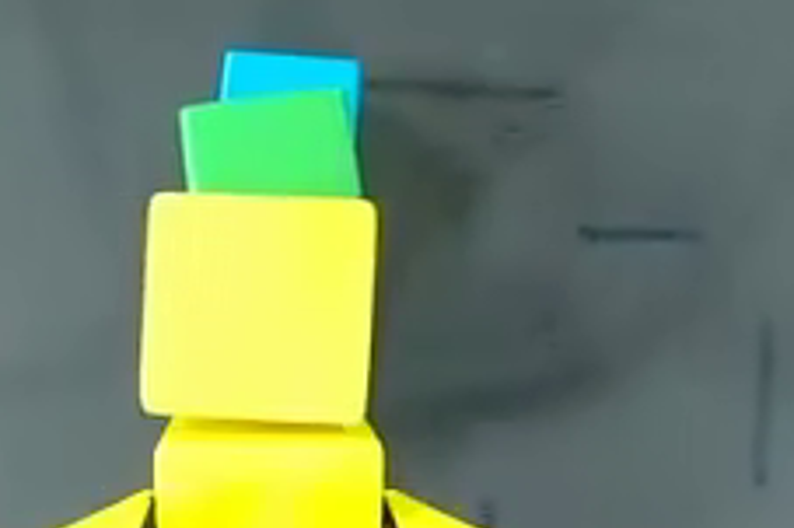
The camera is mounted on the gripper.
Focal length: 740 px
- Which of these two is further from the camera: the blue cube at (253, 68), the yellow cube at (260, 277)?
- the blue cube
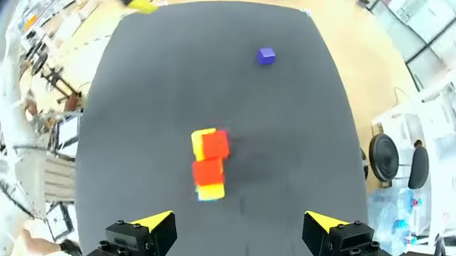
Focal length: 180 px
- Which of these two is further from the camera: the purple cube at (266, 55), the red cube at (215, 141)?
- the purple cube
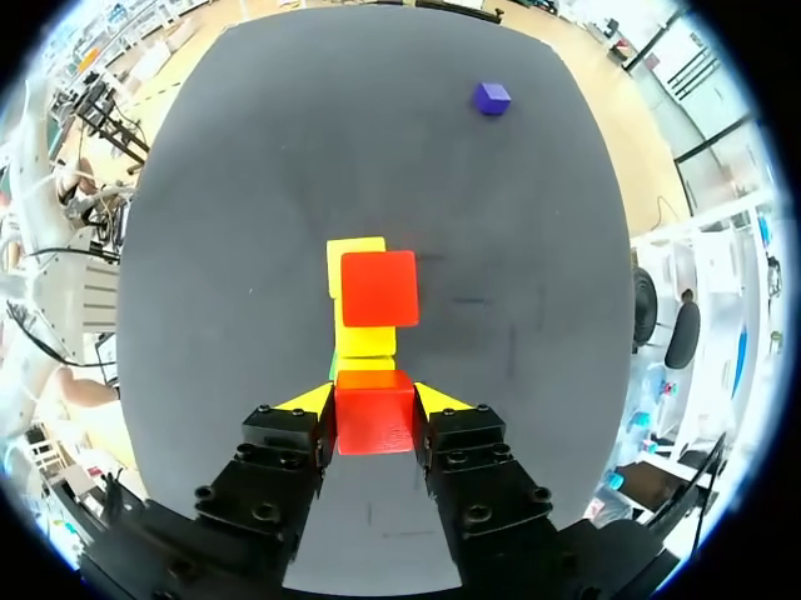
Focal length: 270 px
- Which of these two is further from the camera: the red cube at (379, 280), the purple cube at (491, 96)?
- the purple cube
